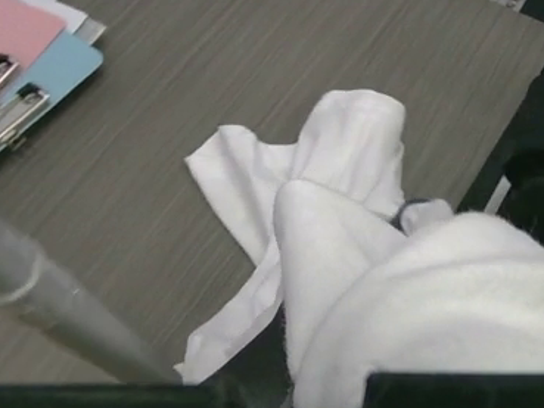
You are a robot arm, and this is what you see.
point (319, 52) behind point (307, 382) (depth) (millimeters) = 462
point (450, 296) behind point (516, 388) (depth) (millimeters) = 59
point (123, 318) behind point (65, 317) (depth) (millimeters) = 236
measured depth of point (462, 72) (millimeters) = 520
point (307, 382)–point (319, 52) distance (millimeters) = 494
